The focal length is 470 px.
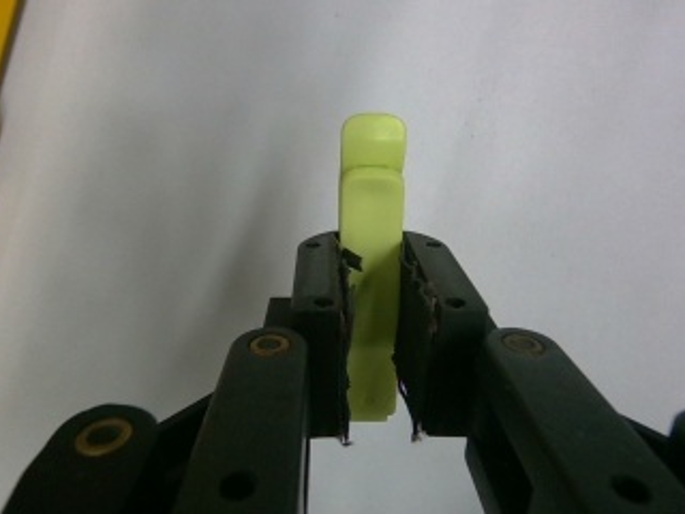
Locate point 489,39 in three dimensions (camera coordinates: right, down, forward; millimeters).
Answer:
(55, -81, 175)

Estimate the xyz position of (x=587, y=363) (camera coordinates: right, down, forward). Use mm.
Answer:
(96, 41, 184)

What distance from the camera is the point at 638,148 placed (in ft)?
0.585

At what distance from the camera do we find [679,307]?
18.3 cm

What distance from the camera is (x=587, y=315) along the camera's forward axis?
183 millimetres

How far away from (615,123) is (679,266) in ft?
0.198

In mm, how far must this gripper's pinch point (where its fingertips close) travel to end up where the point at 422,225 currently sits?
74

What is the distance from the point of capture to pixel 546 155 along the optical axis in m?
0.179

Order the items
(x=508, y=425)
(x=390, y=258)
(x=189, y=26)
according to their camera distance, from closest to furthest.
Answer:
(x=508, y=425) → (x=390, y=258) → (x=189, y=26)

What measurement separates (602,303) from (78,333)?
0.681 feet

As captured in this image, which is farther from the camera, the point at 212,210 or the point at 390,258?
the point at 212,210

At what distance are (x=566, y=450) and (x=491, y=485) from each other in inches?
0.86

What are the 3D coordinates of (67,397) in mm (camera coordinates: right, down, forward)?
(-113, 57, 185)

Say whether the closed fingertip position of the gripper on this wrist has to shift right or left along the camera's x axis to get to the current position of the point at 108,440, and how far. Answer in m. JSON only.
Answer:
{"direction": "left", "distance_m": 0.035}

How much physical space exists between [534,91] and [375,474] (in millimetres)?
161

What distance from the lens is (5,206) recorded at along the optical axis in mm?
179

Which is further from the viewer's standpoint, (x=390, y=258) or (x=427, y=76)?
(x=427, y=76)

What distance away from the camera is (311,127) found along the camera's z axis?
0.583 feet

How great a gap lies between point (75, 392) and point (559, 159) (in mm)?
212

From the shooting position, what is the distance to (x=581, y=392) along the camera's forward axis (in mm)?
62

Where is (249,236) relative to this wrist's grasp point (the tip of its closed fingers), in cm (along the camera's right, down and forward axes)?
(-4.2, -1.5, 6.7)

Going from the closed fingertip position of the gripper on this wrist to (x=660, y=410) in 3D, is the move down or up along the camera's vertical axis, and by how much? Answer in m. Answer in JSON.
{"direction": "down", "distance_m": 0.053}

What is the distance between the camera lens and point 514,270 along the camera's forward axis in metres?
0.182

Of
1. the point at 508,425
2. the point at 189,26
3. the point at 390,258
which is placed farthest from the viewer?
the point at 189,26

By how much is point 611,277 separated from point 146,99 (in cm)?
19.2

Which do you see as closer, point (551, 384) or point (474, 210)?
point (551, 384)

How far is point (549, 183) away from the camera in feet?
0.588
